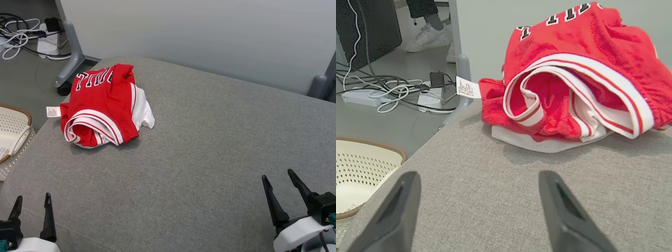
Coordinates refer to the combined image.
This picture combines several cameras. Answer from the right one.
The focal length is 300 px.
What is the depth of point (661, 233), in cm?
20.0
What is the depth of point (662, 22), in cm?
62.7
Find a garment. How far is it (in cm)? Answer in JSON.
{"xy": [584, 79], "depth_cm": 26.3}
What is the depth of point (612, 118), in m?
0.259
